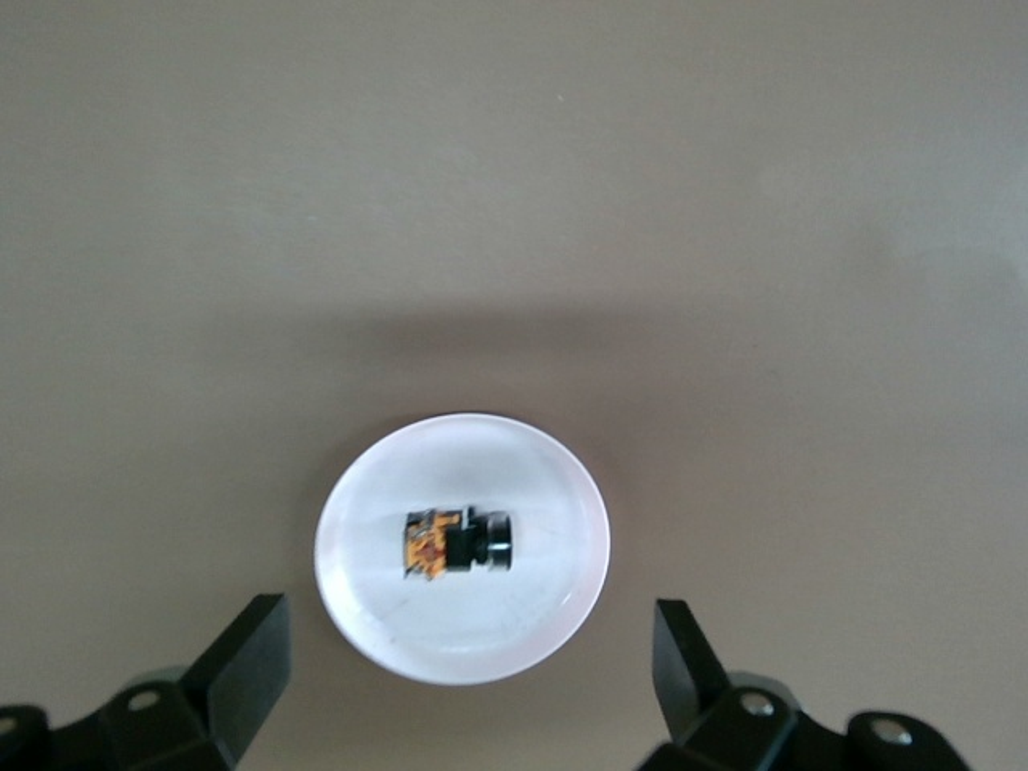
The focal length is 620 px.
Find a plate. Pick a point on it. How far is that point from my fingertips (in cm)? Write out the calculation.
Where the fingertips would meet: pixel (477, 614), depth ≈ 16.4 cm
Plate: pixel (479, 625), depth ≈ 42.5 cm
Ahead = object depth - fingertip depth = 42.5 - 16.4 = 26.1 cm
Right of the fingertips ≈ -1.6 cm
Down from the fingertips ≈ 10.3 cm
Total distance = sqrt(ahead^2 + right^2 + down^2) = sqrt(26.1^2 + (-1.6)^2 + 10.3^2) = 28.1 cm
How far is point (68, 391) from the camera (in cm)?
36.2
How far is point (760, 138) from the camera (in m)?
0.381
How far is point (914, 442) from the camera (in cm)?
43.7
